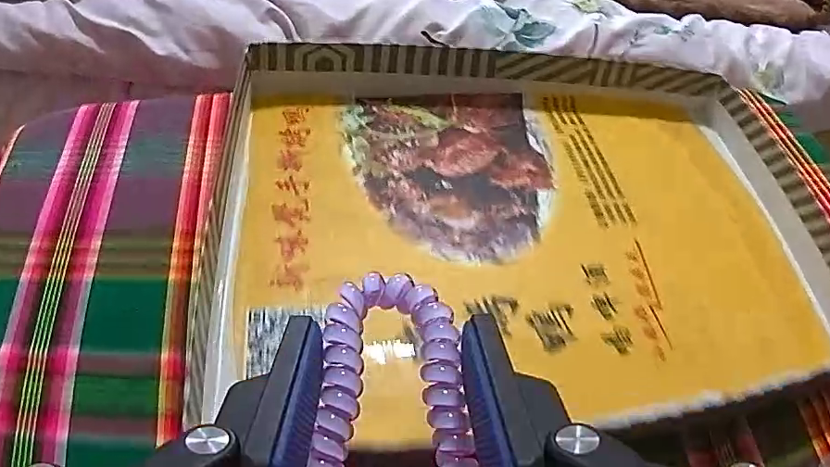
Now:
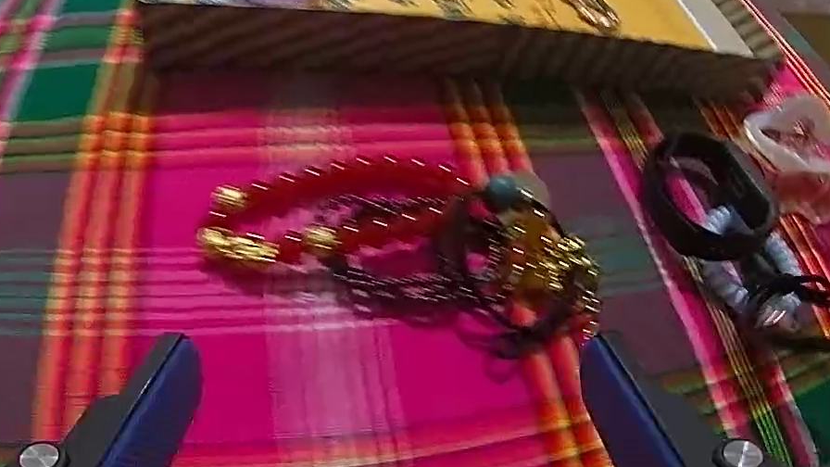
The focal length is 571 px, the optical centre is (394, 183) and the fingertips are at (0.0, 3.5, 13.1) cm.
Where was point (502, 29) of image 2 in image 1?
[626, 427]
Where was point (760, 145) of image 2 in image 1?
out of view
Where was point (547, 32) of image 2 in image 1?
[671, 420]
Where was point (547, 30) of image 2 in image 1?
[672, 411]
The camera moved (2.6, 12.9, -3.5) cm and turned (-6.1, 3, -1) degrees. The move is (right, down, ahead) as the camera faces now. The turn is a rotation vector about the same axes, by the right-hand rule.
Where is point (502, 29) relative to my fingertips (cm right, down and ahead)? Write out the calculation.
Match in image 1: (626, 427)
Lens distortion: too large to triangulate
Estimated depth ≈ 22.0 cm
Right of the camera ≈ 4.3 cm
Down from the camera ≈ -6.2 cm
Offset = (right, down, depth) − fingertips = (4.3, -6.2, 22.0) − (0.0, 3.5, 13.1) = (4.3, -9.7, 8.9) cm
If I closed now, would that point be between the fingertips? no
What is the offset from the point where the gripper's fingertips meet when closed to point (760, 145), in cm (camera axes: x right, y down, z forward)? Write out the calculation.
Match in image 1: out of view, so can't triangulate
Estimated depth ≈ 20.7 cm
Right of the camera ≈ 15.6 cm
Down from the camera ≈ -1.7 cm
Offset = (right, down, depth) − fingertips = (15.6, -1.7, 20.7) − (0.0, 3.5, 13.1) = (15.6, -5.2, 7.6) cm
If I closed now, would that point be between the fingertips? no
